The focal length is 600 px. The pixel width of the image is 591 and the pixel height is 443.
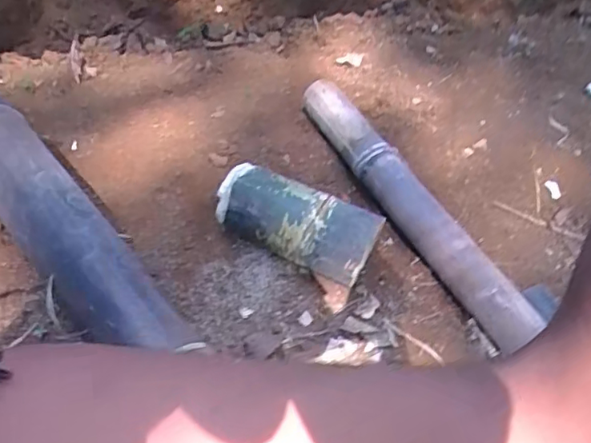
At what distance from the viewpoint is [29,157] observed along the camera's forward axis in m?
0.84

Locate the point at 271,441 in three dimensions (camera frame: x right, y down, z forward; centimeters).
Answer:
(-0.7, 6.5, 17.7)

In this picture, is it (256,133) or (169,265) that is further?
(256,133)

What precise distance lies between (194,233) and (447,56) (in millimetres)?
720

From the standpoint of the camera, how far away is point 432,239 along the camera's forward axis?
33.24 inches

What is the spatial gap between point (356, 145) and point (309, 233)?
0.665 ft

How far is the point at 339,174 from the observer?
38.85 inches

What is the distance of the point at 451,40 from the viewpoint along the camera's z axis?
131.8 cm

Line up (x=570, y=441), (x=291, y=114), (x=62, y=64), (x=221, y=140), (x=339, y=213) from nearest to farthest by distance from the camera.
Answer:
(x=570, y=441), (x=339, y=213), (x=221, y=140), (x=291, y=114), (x=62, y=64)

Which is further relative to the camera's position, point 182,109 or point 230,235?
point 182,109

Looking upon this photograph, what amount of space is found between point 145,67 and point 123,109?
4.68 inches

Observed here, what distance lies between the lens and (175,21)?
5.139 ft

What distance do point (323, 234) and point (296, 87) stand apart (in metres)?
0.42

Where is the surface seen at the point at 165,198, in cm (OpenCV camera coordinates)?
(-19.7, -3.5, 91.1)

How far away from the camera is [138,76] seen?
1151mm

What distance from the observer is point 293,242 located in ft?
2.64

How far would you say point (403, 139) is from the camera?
1058mm

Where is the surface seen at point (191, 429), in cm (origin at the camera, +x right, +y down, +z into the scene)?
(-3.2, 6.5, 18.8)

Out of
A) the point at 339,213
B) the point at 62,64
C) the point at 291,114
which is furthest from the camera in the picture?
the point at 62,64

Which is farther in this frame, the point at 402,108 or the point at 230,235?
the point at 402,108

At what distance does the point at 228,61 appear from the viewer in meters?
1.17

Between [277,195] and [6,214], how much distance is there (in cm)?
37.7

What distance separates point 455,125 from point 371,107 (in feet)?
0.51
